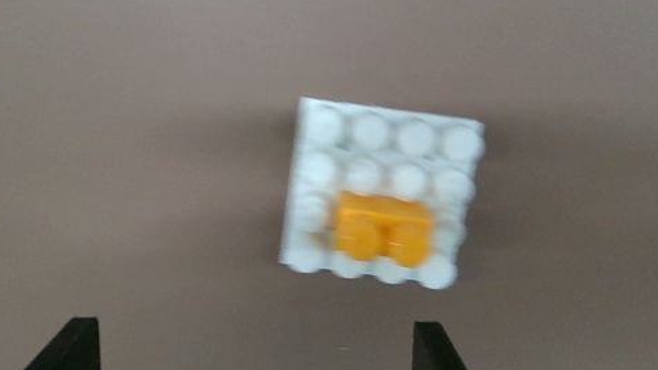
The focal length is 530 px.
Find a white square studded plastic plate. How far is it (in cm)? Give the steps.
Location: (359, 148)
Edges: (372, 274), (393, 109)
Size in the image = √((393 - 372)² + (274 - 109)²) = 166 px
Physical size ≈ 12.4 cm
Depth = focal length · physical size / size in the image = 530 · 12.4 / 166 = 39.6 cm
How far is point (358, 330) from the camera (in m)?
0.421
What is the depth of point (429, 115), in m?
0.376
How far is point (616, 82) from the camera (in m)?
0.376
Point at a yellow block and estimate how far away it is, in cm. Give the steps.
Location: (374, 226)
Edges: (335, 222), (430, 236)
Size in the image = √((430 - 335)² + (236 - 222)²) = 96 px
Physical size ≈ 6.4 cm
Depth = focal length · physical size / size in the image = 530 · 6.4 / 96 = 35.3 cm
